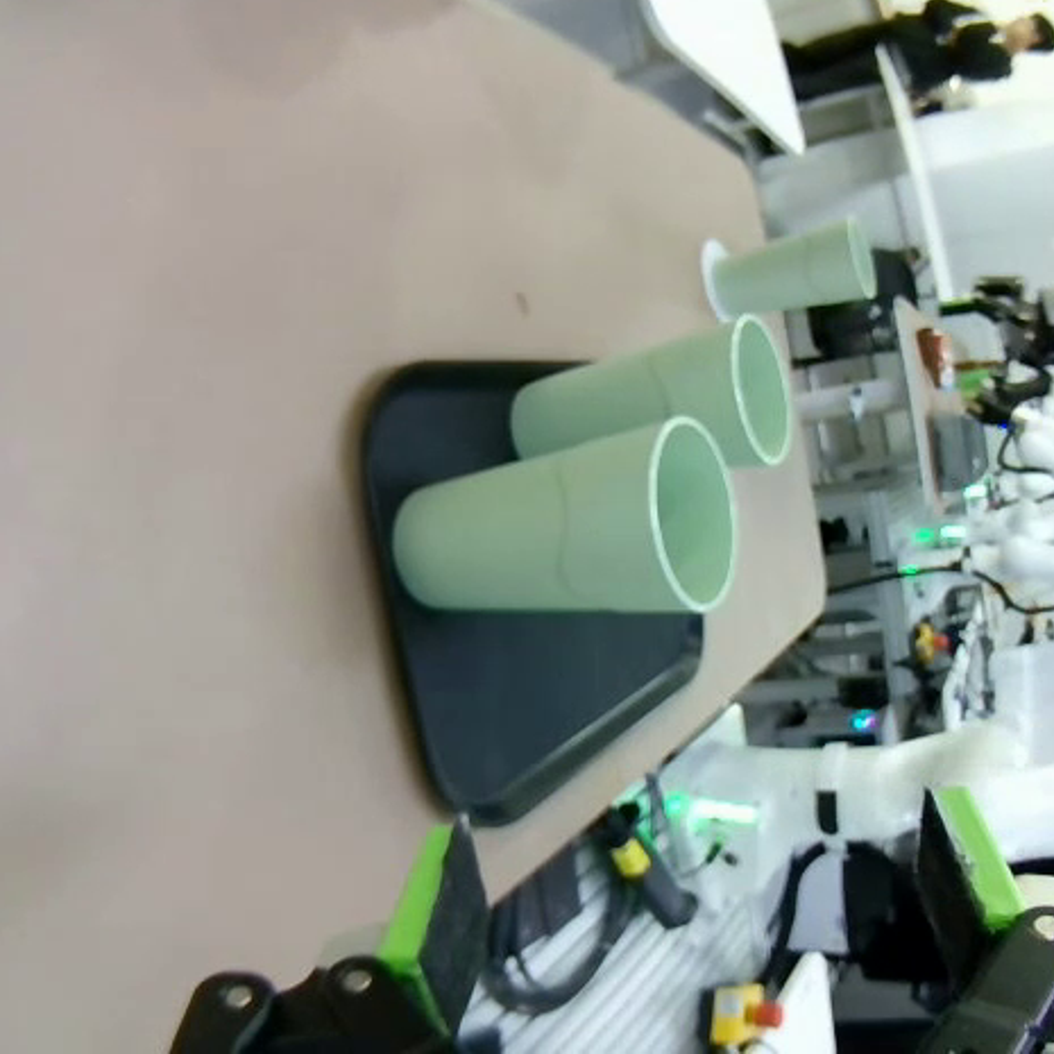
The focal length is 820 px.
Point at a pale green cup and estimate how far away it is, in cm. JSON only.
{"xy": [615, 522], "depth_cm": 33.3}
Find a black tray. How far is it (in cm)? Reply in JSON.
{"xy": [520, 697], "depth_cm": 49.1}
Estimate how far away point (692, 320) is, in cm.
78.6
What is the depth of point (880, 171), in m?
3.419
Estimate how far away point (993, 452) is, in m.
2.276
